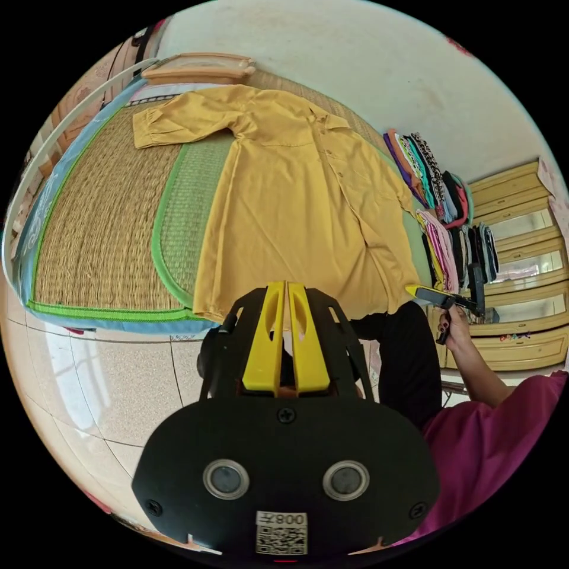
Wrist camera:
> Depth to pixel <301, 150>, please. (Unit: centimeters) Answer in JSON.
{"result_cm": 34.6}
> For this image, determine the depth of pixel <192, 316>. (Unit: centimeters) Answer in JSON.
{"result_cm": 22.0}
> Can you estimate how far pixel <301, 150> is from pixel <176, 303>? (Unit: centimeters) Answer in JSON.
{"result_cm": 45.5}
> Measure how far pixel <192, 316> and pixel <165, 187> are from each other. (Unit: centimeters) Answer in JSON.
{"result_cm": 23.2}
> Taking depth into account, what's the distance between pixel <297, 152> and pixel <172, 408>? (Unit: centimeters) Answer in JSON.
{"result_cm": 123.9}
> Tell which is farther away: pixel <297, 152> or pixel <165, 187>. Answer in JSON.
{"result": "pixel <297, 152>"}
> For this image, determine the depth of pixel <176, 303>. (Unit: centimeters) Answer in JSON.
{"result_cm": 21.0}
